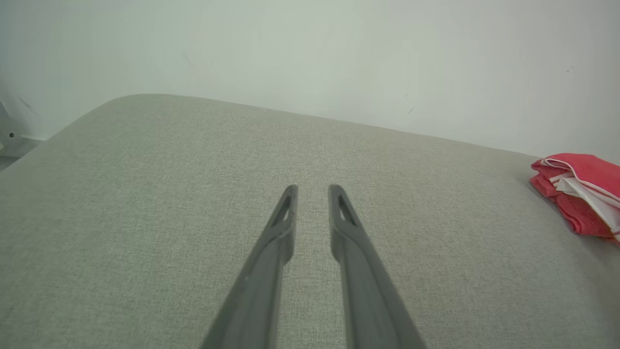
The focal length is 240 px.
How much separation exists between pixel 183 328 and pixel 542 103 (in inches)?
36.20

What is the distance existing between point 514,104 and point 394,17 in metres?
0.427

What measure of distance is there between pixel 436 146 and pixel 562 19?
0.466 meters

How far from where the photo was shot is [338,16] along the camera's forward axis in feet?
1.642

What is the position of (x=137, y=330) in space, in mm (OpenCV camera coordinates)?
(-113, 108, 151)

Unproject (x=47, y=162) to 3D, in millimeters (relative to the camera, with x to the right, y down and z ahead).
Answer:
(-291, -6, 250)

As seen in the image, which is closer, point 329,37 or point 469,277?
point 469,277

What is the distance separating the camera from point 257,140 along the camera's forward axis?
1.096ft

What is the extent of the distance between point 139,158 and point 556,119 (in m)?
1.007

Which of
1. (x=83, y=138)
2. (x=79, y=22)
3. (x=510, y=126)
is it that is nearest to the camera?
(x=83, y=138)

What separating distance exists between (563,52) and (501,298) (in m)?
0.695

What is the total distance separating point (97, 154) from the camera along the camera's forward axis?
0.268 meters

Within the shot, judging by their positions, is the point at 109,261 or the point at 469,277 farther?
the point at 469,277

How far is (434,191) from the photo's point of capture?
0.314 metres

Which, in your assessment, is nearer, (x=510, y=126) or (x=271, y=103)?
(x=271, y=103)

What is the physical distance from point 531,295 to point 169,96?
0.582 m

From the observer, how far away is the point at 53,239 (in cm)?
18.1

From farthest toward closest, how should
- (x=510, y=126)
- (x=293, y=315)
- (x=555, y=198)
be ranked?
(x=510, y=126)
(x=555, y=198)
(x=293, y=315)

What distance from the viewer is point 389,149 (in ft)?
1.274

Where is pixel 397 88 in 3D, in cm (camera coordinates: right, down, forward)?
(22.6, -20.0, 59.7)

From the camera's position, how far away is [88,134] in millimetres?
301

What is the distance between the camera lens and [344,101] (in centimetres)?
61.1

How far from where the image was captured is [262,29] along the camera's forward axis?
0.510m
